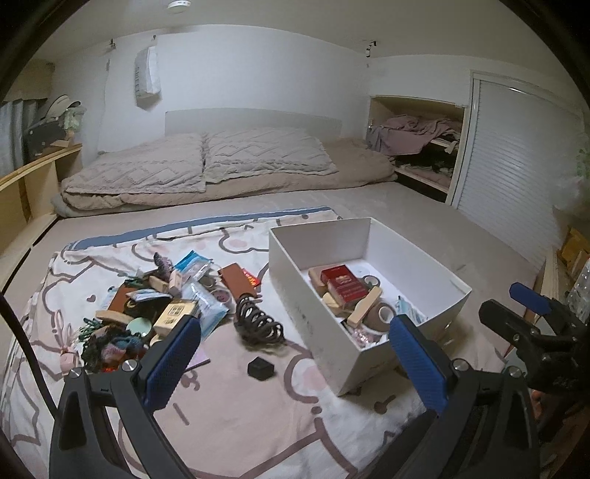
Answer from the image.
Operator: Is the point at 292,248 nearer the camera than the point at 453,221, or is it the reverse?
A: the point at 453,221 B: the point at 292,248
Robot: B
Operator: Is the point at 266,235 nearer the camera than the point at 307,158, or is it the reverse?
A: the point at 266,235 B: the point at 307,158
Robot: A
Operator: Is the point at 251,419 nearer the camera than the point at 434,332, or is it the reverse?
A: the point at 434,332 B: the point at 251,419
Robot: B
